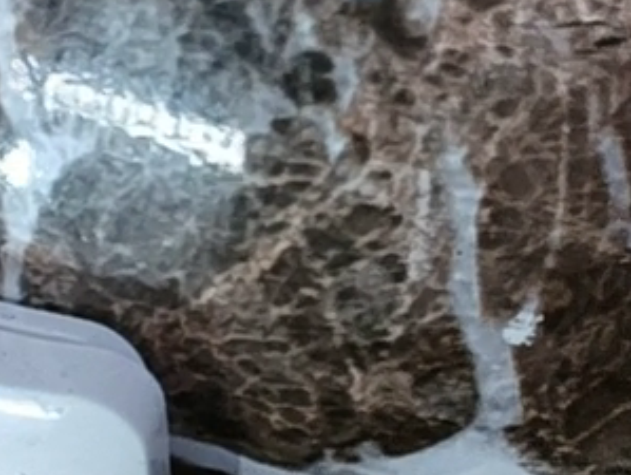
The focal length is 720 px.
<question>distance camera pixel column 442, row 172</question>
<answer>0.073 m.</answer>
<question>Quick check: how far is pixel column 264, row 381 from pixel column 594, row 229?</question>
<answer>0.043 m.</answer>
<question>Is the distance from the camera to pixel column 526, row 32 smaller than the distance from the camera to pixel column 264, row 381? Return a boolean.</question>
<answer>True</answer>
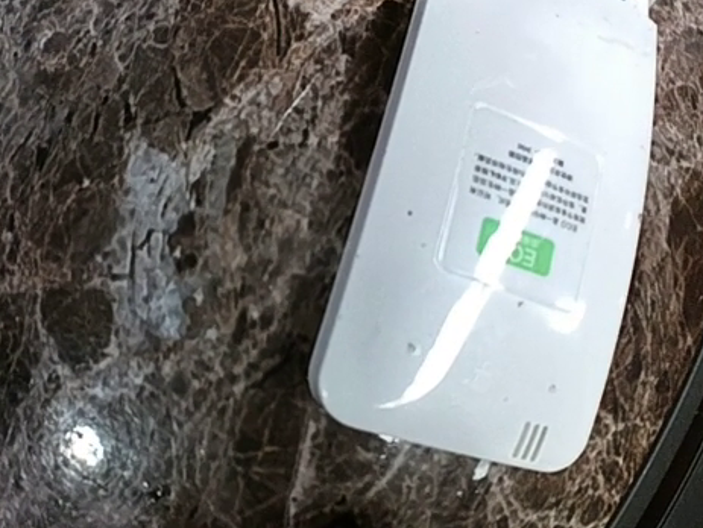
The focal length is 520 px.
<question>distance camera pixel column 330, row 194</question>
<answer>0.101 m.</answer>
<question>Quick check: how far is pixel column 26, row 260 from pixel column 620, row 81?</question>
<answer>0.127 m.</answer>
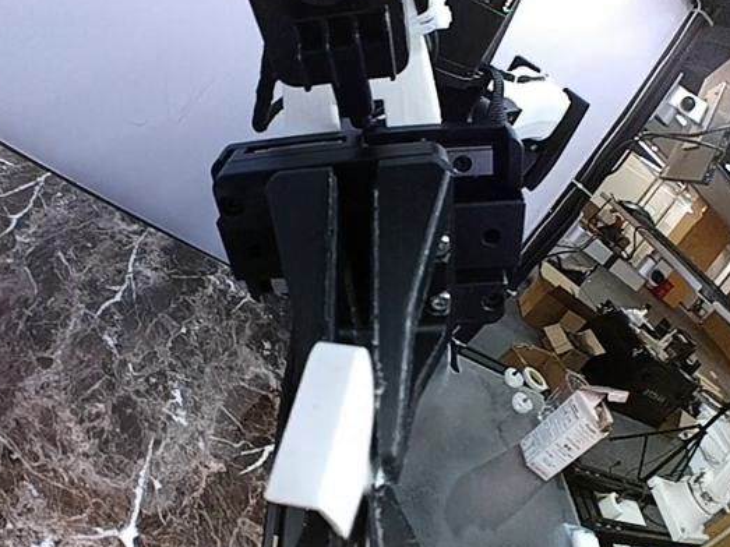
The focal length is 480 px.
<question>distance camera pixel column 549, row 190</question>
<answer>0.688 m.</answer>
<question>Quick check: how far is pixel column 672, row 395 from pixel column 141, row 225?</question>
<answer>3.966 m.</answer>
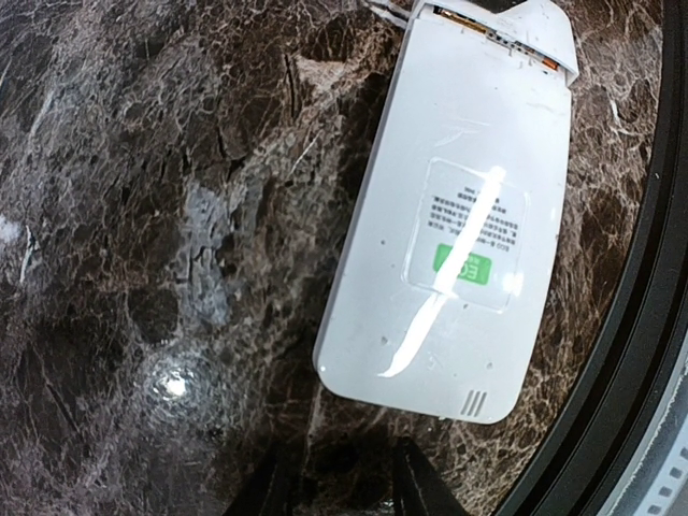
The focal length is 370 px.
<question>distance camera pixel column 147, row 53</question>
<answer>0.096 m.</answer>
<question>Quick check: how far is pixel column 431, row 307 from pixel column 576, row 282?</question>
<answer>0.063 m.</answer>
